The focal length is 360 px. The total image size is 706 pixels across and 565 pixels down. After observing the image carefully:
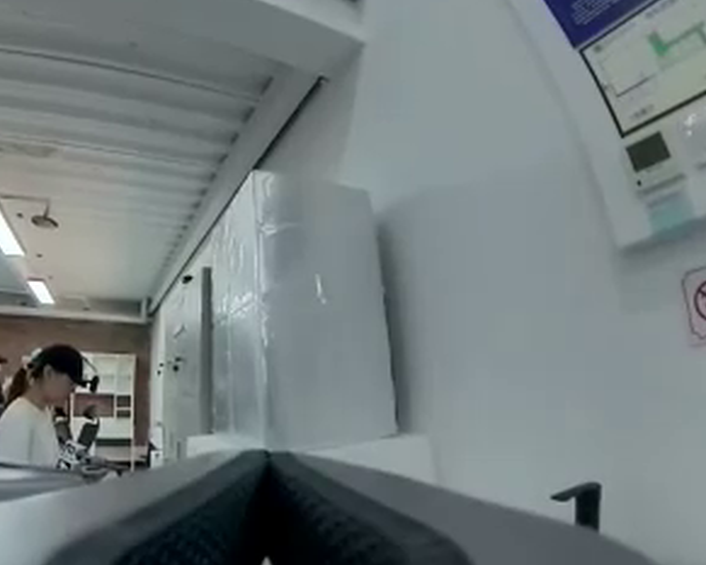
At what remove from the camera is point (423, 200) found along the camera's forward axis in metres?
1.021

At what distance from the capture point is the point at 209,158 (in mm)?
2302

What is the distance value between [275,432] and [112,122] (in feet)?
6.768

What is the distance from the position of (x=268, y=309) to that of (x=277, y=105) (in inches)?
52.58

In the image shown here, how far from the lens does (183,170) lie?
7.744ft

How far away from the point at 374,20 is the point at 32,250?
4.238m

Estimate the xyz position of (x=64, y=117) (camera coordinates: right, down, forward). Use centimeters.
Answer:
(-164.8, -99.3, 159.8)

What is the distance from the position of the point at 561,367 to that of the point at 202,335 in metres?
1.004

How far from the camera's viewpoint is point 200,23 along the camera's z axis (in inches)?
42.17

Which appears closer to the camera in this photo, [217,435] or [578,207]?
[578,207]

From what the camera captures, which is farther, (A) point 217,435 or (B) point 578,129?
(A) point 217,435

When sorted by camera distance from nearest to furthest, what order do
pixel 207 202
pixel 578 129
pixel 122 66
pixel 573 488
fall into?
1. pixel 573 488
2. pixel 578 129
3. pixel 122 66
4. pixel 207 202

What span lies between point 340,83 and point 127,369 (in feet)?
17.660

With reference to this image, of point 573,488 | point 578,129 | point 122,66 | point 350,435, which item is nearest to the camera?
point 573,488

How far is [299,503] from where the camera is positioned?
84mm

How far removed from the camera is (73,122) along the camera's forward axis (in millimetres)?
1653

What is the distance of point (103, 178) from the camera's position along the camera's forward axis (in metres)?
2.235

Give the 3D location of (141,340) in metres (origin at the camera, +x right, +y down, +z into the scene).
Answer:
(-3.315, 0.969, 5.147)

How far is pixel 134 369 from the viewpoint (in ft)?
16.338

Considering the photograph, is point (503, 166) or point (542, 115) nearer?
point (542, 115)

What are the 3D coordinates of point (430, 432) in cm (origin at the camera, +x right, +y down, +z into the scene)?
(20.2, 37.3, 90.2)

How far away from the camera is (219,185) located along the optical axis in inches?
96.46

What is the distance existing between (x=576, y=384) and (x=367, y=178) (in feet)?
2.856
